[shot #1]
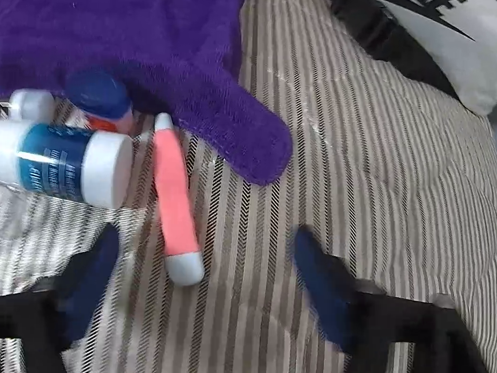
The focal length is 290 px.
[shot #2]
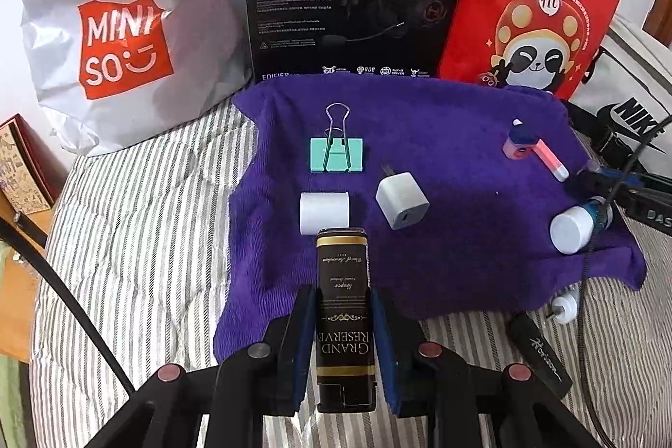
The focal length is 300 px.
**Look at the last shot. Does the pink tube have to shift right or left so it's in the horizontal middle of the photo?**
left

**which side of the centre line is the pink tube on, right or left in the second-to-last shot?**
left

